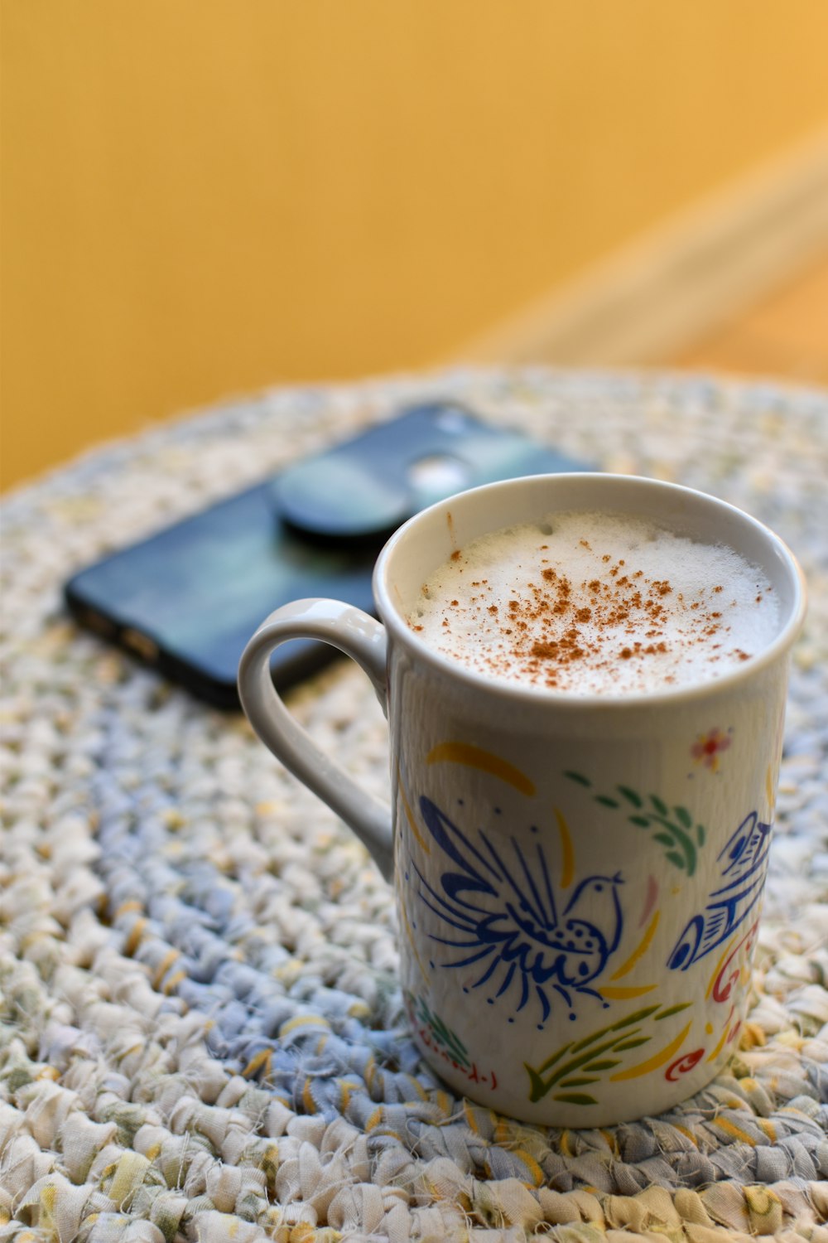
<question>Which of the smartphone and the white ceramic mug is at the front, depth-wise?</question>
<answer>the white ceramic mug</answer>
<question>how far away is the milk foam from the camera in this shot
I need it in centimeters. A rough figure will do.</question>
<answer>~35 centimetres</answer>
<question>Check whether the mug handle lies at a greater depth than the mug rim.</question>
<answer>yes</answer>
<question>is the spot at pixel [292, 996] more distant from the lens than the spot at pixel [76, 626]</question>
<answer>no</answer>
<question>Nearer to camera: the spot at pixel [322, 676], or the spot at pixel [541, 979]?</question>
<answer>the spot at pixel [541, 979]</answer>
